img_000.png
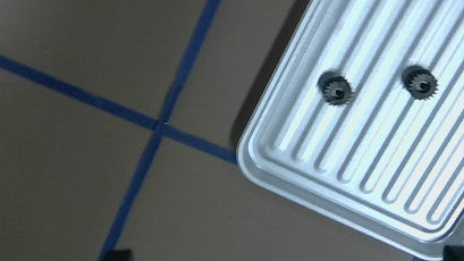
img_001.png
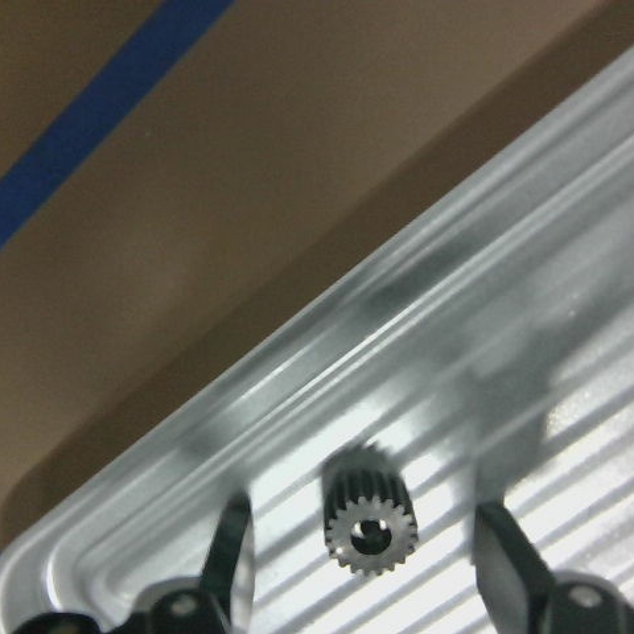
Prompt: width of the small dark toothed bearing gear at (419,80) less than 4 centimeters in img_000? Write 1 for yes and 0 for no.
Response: 1

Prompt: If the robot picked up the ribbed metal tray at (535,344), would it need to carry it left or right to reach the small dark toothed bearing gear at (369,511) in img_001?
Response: Left.

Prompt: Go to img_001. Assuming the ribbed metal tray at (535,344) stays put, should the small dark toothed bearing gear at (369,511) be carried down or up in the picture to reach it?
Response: Up.

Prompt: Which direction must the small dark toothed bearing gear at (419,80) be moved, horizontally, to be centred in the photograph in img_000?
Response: Left.

